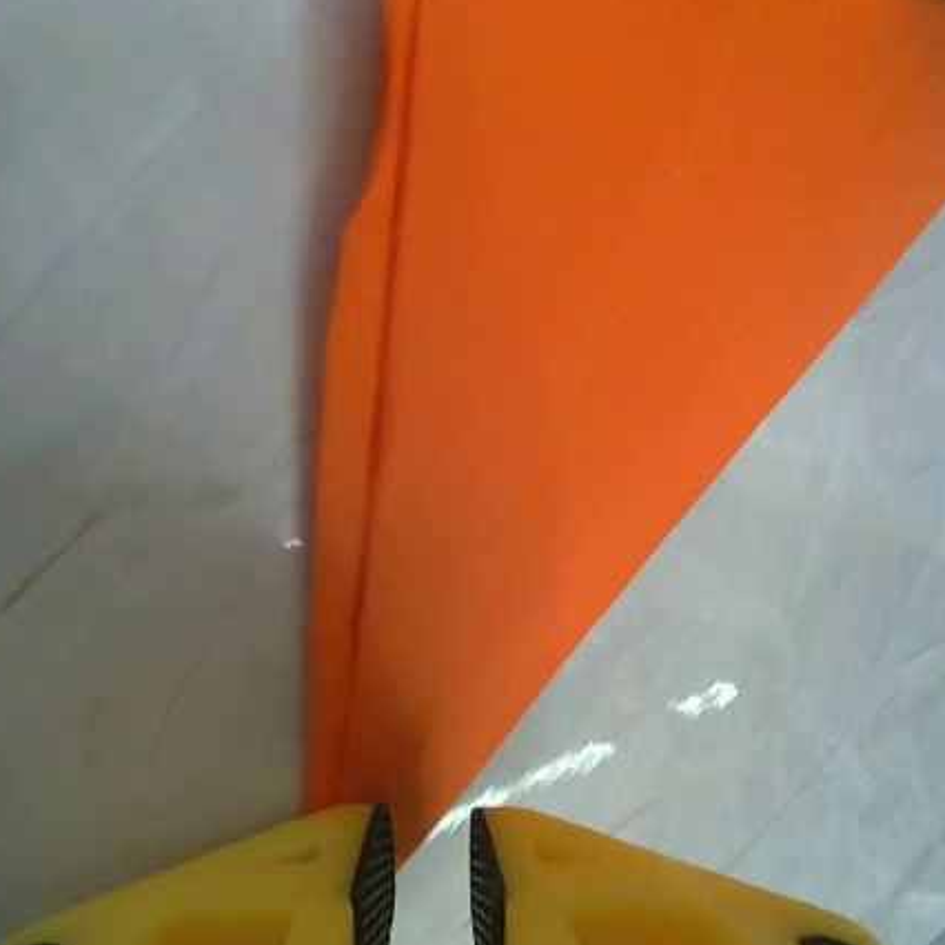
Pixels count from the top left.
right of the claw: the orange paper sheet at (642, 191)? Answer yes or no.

Yes.

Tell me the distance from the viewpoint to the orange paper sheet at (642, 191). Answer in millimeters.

88

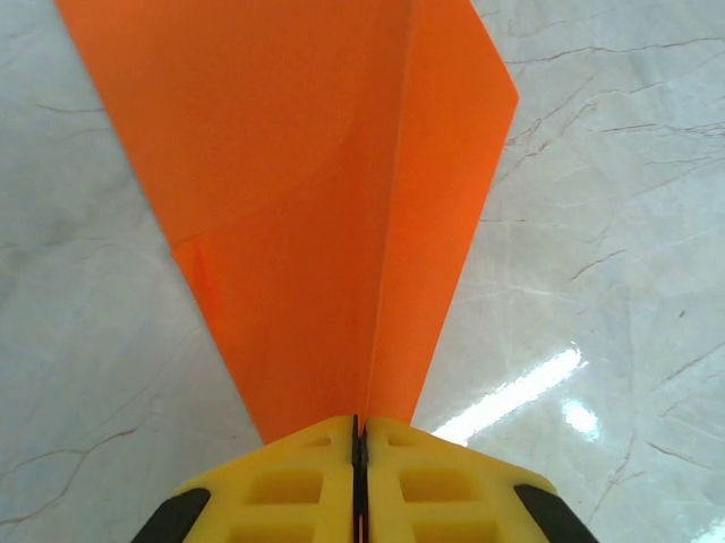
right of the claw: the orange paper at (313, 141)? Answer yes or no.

No.

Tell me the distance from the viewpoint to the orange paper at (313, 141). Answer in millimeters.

110

